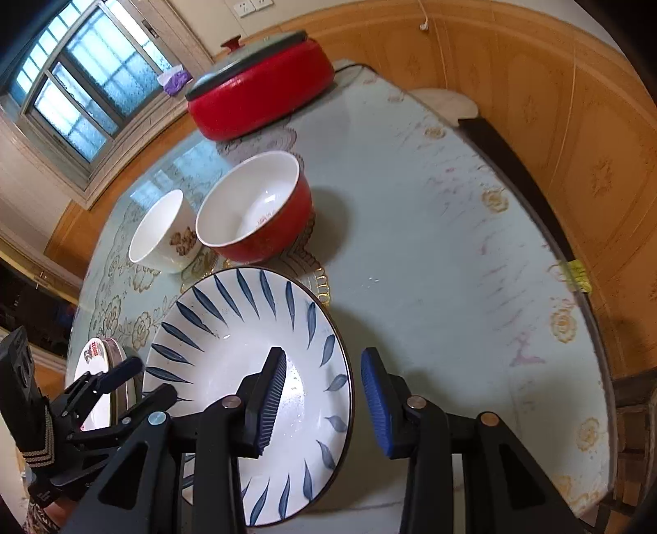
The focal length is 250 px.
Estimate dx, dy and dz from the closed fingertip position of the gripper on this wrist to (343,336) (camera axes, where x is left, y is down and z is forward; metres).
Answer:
(-0.014, 0.001, 0.055)

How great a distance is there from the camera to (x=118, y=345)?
24.2 cm

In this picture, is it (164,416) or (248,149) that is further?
(248,149)

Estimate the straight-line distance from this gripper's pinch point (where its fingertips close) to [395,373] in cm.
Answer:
6.1

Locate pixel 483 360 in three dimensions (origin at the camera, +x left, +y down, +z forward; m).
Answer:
(-0.107, 0.050, 0.139)

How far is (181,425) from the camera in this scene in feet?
0.209

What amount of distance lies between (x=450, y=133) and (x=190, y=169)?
49.3 centimetres

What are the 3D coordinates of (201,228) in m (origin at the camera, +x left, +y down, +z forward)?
(0.114, -0.054, 0.213)

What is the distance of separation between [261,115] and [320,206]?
26.4 cm

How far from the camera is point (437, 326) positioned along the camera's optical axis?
161mm

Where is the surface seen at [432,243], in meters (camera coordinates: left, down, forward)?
(-0.088, -0.034, 0.188)

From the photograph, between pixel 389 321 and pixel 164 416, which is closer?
pixel 164 416

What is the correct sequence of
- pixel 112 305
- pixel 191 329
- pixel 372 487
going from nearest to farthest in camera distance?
pixel 372 487 < pixel 191 329 < pixel 112 305

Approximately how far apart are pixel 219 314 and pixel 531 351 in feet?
0.771

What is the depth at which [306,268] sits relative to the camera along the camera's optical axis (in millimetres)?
223

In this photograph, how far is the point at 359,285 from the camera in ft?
0.647

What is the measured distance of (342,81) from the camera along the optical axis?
15.76 inches

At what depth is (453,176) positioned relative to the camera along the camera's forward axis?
20.7 cm

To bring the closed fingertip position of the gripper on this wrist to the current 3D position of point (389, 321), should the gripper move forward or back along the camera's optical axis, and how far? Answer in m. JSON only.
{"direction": "forward", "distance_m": 0.047}

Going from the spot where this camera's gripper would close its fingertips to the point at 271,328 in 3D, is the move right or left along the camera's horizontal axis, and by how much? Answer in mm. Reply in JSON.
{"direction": "left", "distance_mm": 38}

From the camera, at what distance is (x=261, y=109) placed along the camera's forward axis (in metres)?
0.350

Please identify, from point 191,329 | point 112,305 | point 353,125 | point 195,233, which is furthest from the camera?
point 112,305

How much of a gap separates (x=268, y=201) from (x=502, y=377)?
0.268 m

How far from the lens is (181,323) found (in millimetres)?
181

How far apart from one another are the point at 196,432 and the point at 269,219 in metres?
0.148

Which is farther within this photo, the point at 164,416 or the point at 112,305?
the point at 112,305

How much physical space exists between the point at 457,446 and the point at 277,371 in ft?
0.247
